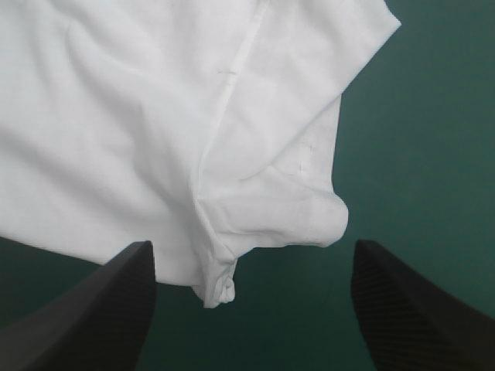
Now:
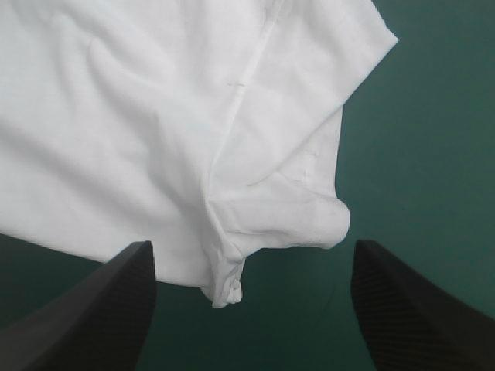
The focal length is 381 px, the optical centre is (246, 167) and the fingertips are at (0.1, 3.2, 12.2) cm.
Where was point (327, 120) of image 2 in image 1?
[324, 110]
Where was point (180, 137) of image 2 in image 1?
[167, 129]
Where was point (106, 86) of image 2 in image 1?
[87, 74]
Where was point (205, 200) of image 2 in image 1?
[194, 199]
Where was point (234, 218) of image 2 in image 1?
[225, 218]
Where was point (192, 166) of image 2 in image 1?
[181, 161]
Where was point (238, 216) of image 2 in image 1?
[229, 216]
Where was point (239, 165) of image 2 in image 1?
[230, 160]
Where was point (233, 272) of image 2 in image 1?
[224, 273]
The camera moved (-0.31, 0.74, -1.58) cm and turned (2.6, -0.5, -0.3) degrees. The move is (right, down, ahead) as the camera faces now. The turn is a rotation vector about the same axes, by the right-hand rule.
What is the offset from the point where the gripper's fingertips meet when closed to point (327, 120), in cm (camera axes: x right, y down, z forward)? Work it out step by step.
Match in image 1: (324, 110)
Lens distortion: small
Corrected for the turn = (324, 110) rotated by (-2.6, 0.5, 0.3) degrees = (327, 128)
Disparity in y = 128 - 120 = 8 px, too small to triangulate
Estimated depth ≈ 26.4 cm
Right of the camera = (x - centre x) · depth / focal length = (327 - 246) · 26.4 / 381 = 5.6 cm
Down from the camera = (y - centre y) · depth / focal length = (120 - 167) · 26.4 / 381 = -3.3 cm
Offset = (right, down, depth) - fingertips = (5.6, -3.3, 26.4) - (0.1, 3.2, 12.2) = (5.5, -6.5, 14.2) cm
Would the fingertips close on that exact spot? no
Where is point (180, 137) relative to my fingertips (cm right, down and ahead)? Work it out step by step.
Match in image 1: (167, 129)
Lens distortion: small
Corrected for the turn = (167, 129) rotated by (-2.6, 0.5, 0.3) degrees = (171, 146)
Disparity in x = 171 - 180 = -9 px, too small to triangulate
Estimated depth ≈ 25.1 cm
Right of the camera = (x - centre x) · depth / focal length = (180 - 246) · 25.1 / 381 = -4.3 cm
Down from the camera = (y - centre y) · depth / focal length = (137 - 167) · 25.1 / 381 = -2.0 cm
Offset = (right, down, depth) - fingertips = (-4.3, -2.0, 25.1) - (0.1, 3.2, 12.2) = (-4.4, -5.2, 12.9) cm
Would the fingertips close on that exact spot? no
